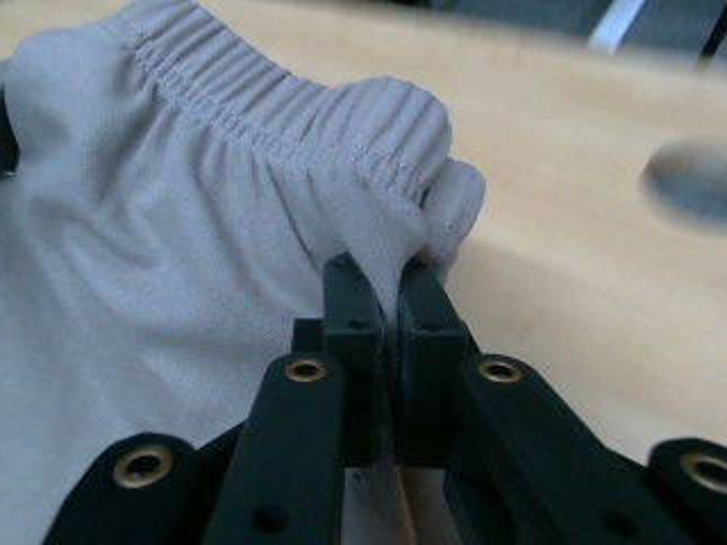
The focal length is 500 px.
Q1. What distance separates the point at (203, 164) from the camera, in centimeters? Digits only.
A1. 11.8

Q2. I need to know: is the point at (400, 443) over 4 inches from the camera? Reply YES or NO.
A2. NO

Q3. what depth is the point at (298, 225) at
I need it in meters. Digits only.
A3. 0.114

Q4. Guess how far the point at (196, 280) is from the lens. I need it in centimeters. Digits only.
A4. 10.7

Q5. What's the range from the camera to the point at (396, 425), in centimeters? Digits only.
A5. 8.4

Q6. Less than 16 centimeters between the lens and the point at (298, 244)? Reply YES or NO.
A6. YES

